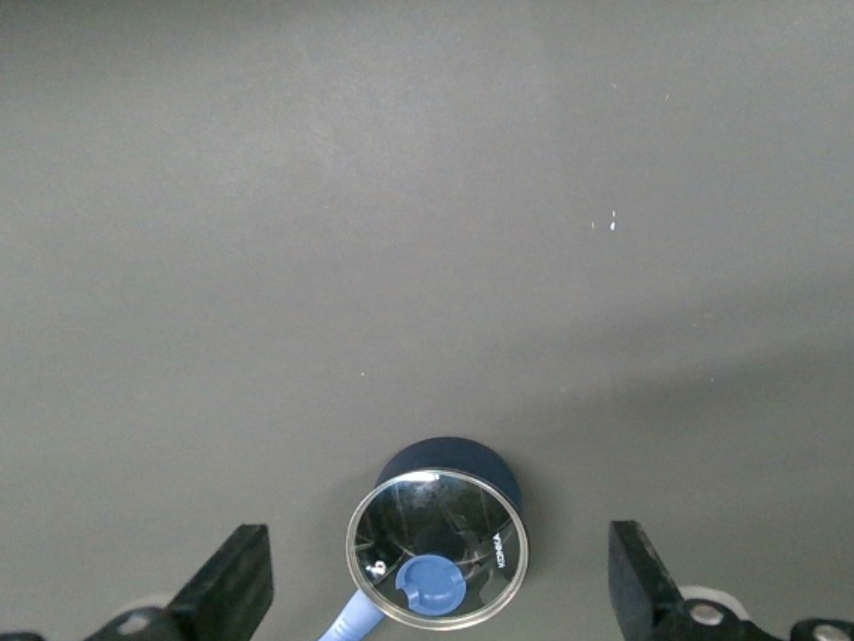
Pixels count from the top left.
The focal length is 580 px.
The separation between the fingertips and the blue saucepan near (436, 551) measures 0.39 m.
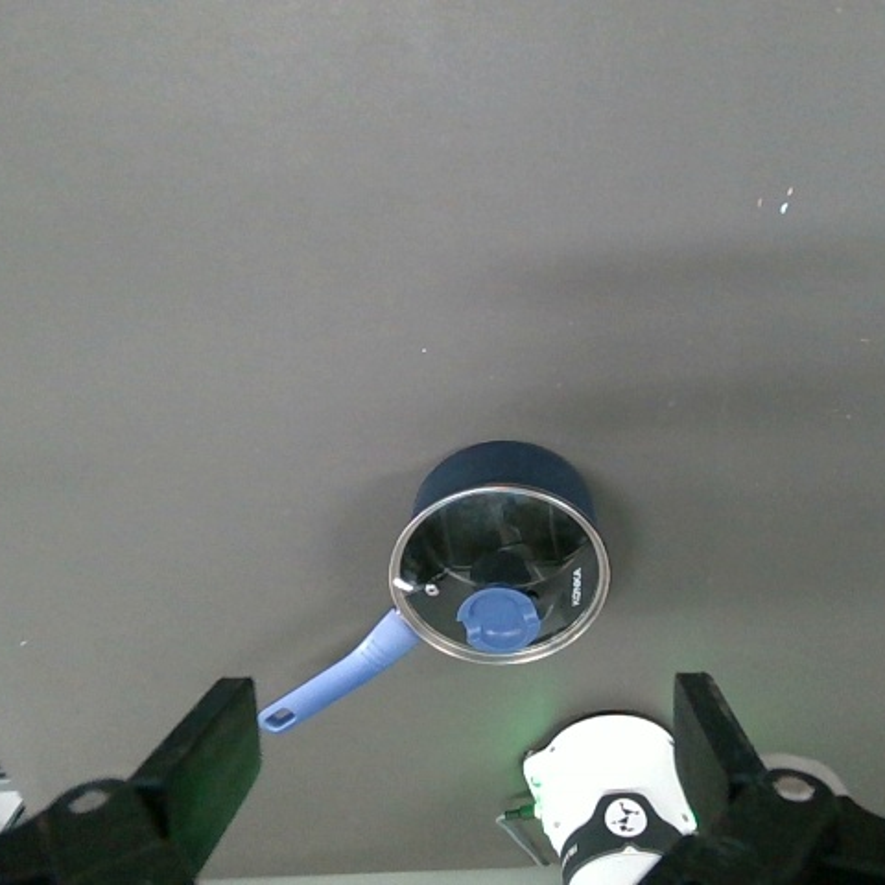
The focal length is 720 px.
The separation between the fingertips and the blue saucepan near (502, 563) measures 0.39 m.
